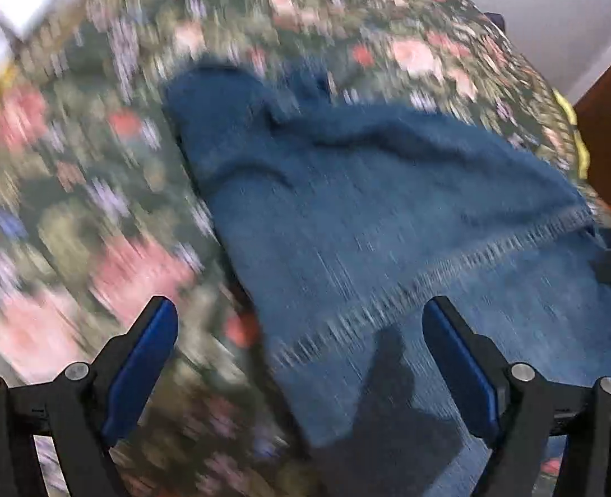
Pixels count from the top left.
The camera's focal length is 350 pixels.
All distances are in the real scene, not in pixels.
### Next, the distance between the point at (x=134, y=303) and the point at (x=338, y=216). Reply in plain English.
It comes to 5.2 inches.

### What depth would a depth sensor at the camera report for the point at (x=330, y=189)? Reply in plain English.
It's about 7.3 inches away.

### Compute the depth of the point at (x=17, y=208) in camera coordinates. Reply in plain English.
6.2 inches, roughly.

